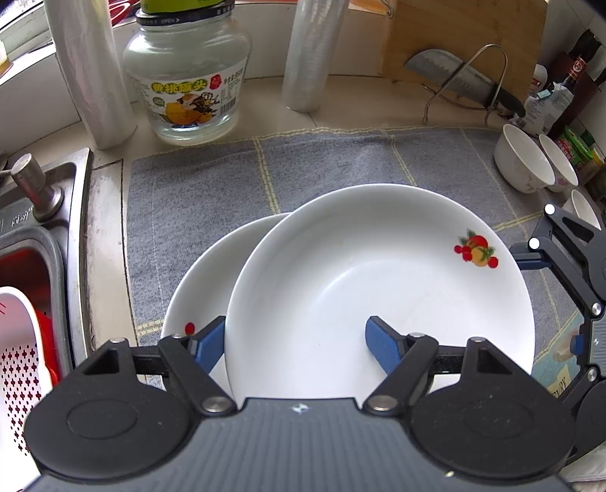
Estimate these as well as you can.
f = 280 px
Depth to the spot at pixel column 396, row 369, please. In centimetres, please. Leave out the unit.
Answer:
7.4
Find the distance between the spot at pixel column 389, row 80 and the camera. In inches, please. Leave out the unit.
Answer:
14.4
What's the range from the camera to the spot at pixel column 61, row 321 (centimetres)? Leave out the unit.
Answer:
15.9
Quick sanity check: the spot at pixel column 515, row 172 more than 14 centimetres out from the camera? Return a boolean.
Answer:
True
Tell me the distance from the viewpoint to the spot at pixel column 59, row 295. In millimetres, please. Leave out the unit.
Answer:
167
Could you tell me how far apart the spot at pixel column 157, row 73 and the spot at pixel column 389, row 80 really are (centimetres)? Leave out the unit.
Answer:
34.6
